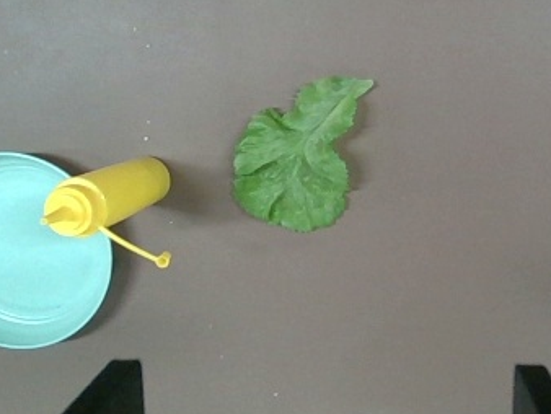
Depth reading at point 423,2? Tell me briefly.
55.7 cm from the camera.
Where along the depth axis is point 411,372, counting from the camera? Tell me briefly.
I'd estimate 63.5 cm.
From the camera, how far is point 49,328? Tell me briefly.
The camera is 68.6 cm from point 49,328.
ok so point 74,282 and point 390,132, which one is further away from the camera in this shot
Tell me briefly.
Point 74,282, it's more distant.
How far is point 406,149 from me, looking through this camera? Tell me briefly.
About 58.8 cm.
Give me the depth of point 354,95. Tell me briefly.
It's about 58.0 cm away.
